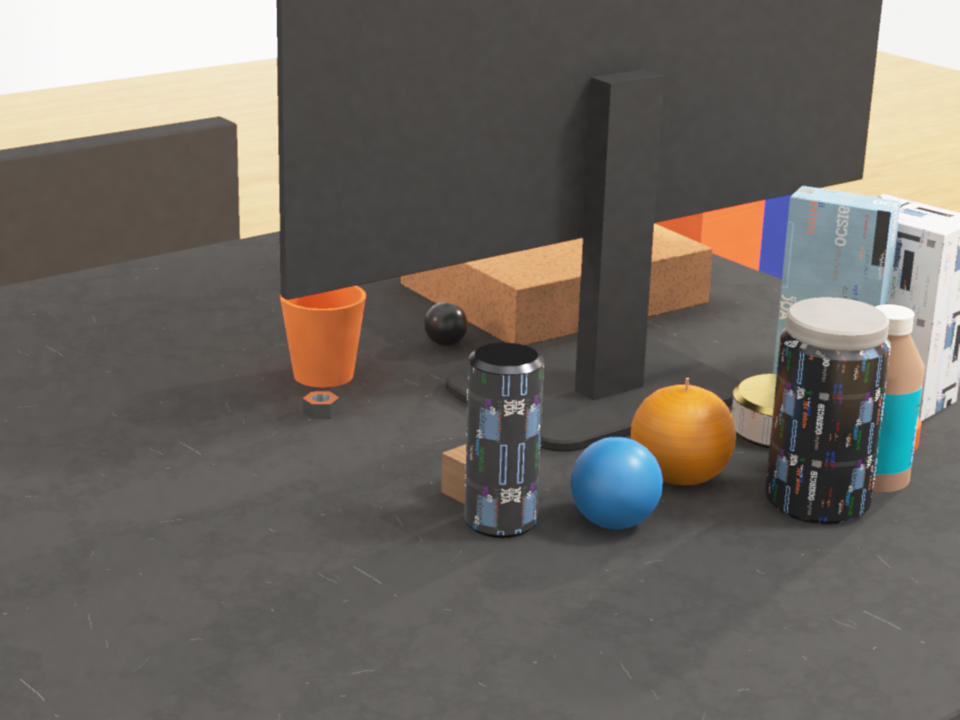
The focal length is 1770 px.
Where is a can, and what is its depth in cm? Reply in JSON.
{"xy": [503, 439], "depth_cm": 124.1}
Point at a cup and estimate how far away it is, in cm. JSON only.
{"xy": [324, 335], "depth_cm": 149.4}
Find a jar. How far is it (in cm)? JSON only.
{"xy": [827, 410], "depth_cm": 126.9}
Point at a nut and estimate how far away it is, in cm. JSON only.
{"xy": [321, 405], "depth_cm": 145.4}
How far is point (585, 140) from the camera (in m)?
1.420
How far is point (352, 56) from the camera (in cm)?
126.5
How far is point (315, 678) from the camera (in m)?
1.099
